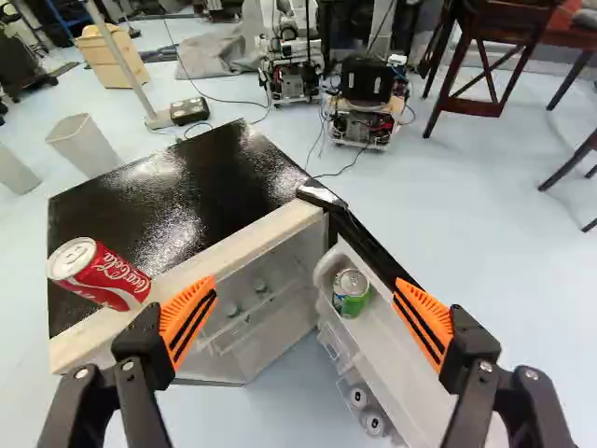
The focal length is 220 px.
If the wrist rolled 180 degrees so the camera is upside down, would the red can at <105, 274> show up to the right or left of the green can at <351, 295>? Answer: right
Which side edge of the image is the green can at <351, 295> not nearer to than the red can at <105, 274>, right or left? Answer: left
